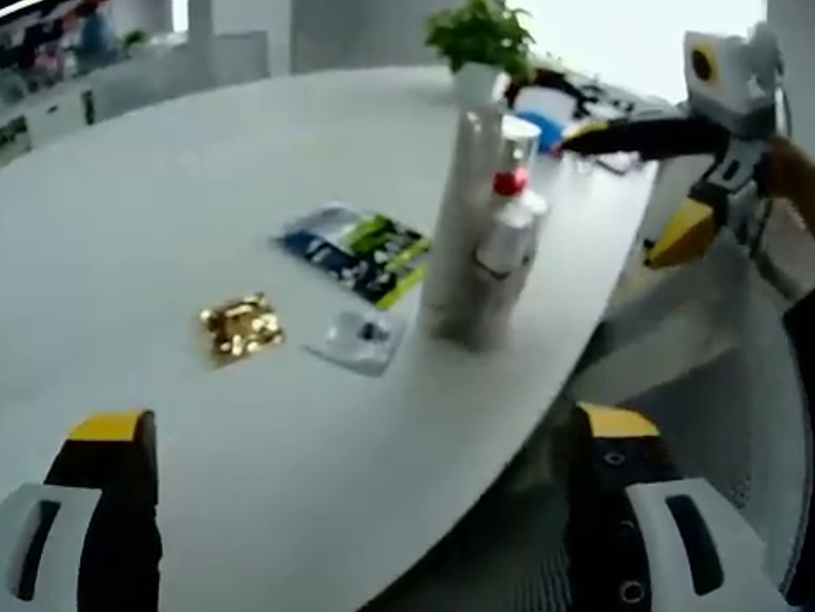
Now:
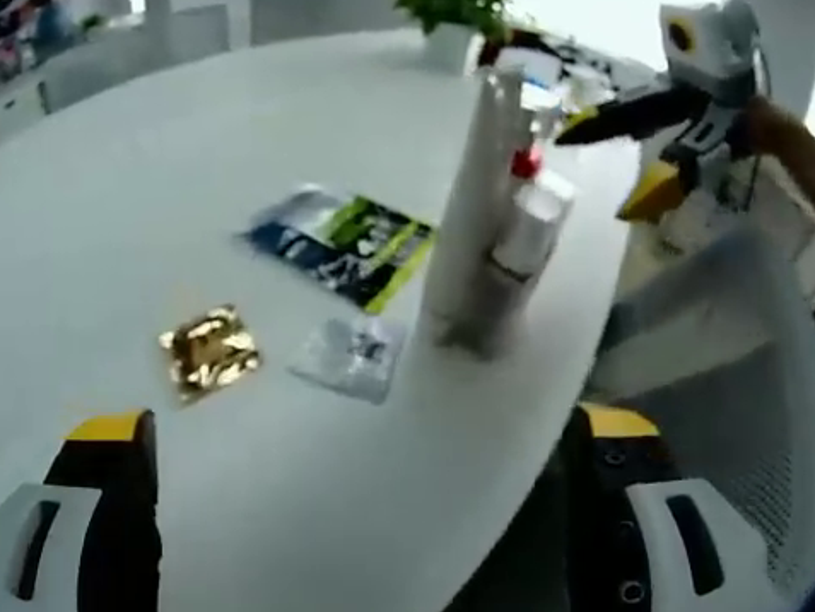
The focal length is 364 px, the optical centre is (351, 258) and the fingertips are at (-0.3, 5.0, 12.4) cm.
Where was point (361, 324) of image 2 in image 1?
[371, 317]
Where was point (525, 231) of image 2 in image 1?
[501, 236]
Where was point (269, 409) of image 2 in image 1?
[285, 379]
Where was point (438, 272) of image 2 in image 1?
[432, 272]
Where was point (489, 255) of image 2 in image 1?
[474, 257]
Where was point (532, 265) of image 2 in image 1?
[510, 265]
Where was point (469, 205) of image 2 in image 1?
[455, 216]
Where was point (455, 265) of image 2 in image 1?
[445, 265]
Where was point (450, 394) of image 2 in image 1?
[443, 377]
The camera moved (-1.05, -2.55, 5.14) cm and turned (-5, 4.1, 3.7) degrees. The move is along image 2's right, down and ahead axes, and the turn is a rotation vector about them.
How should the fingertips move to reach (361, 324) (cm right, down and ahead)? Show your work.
In image 1: (371, 317)
Lens distortion: small
Without the rotation = (371, 317) rotated by (5, -4.1, -3.7) degrees = (348, 284)
Disparity in y = 284 - 324 = -40 px
Pixels from centre = 284 - 258 = 26 px
Depth = (focal length * move down - pixels from centre * move ahead) / disparity = (364 * (-2.55) - 26 * 5.14) / (-40) = (-928.2 - 133.64) / (-40) = -1061.84 / (-40) = 26.5 cm
Right of the camera = (x - centre x) * depth / focal length = (361 - 351) * 26.5 / 364 = 0.7 cm
Down from the camera = (y - centre y) * depth / focal length = (324 - 258) * 26.5 / 364 = 4.8 cm
From the fingertips = (right, down, depth) - fingertips = (0.7, 4.8, 26.5) - (-0.3, 5.0, 12.4) = (1.0, -0.2, 14.1) cm
Between the fingers? no
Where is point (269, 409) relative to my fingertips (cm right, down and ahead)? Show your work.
In image 1: (285, 379)
Lens distortion: too large to triangulate
Estimated depth: about 20.7 cm
Right of the camera: about -5.1 cm
Down from the camera: about 9.3 cm
From the fingertips = (right, down, depth) - fingertips = (-5.1, 9.3, 20.7) - (-0.3, 5.0, 12.4) = (-4.8, 4.3, 8.3) cm
Between the fingers? no
